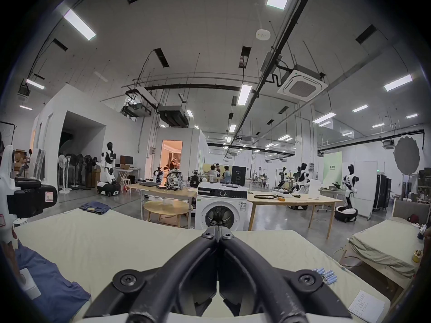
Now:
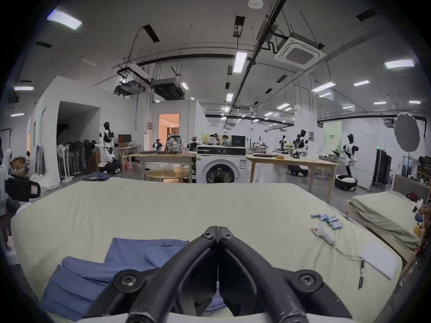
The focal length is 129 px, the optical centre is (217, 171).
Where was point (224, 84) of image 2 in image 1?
[227, 114]
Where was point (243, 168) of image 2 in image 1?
[244, 211]
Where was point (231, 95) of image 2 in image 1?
[234, 126]
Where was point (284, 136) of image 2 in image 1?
[284, 168]
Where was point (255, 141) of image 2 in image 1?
[256, 171]
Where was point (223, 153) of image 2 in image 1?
[224, 195]
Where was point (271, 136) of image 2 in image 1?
[272, 167]
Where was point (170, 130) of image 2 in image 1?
[172, 156]
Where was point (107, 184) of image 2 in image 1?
[105, 219]
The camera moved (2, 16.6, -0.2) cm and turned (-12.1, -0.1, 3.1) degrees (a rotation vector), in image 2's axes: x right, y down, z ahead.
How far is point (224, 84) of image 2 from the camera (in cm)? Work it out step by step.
In image 1: (227, 114)
Lens distortion: too large to triangulate
Depth by eye: about 766.4 cm
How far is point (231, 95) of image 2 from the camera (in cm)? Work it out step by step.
In image 1: (234, 126)
Lens distortion: too large to triangulate
Depth by eye: about 621.4 cm
